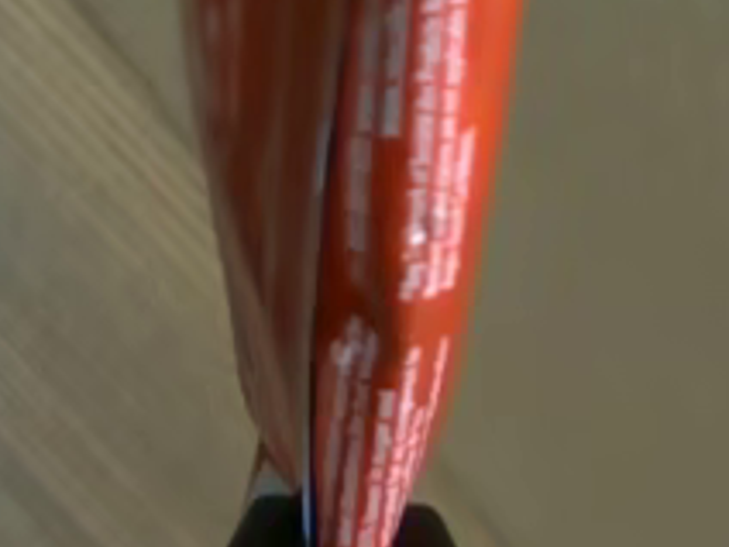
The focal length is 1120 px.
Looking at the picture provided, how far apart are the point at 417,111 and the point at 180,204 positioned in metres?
0.402

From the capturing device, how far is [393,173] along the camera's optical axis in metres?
0.073

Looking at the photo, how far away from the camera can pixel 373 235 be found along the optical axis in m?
0.074

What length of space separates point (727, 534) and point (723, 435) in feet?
0.295

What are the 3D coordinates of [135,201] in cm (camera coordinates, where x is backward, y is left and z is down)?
(-44.5, 9.1, -2.9)

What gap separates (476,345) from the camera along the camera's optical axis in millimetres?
539

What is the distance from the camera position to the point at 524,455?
1.969 feet

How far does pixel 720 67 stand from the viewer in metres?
0.380

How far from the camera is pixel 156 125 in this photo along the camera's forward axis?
1.507ft

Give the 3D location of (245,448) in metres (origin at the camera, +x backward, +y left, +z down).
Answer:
(-0.482, 0.050, 0.073)

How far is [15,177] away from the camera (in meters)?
0.399

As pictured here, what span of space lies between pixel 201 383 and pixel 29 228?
102 millimetres

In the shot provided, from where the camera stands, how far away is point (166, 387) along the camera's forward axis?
44.8 centimetres

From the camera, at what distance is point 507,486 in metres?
0.629

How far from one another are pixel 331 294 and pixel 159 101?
40.2cm

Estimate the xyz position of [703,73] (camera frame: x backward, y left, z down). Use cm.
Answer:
(-38.3, -11.8, -7.0)

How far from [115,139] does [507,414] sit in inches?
9.90
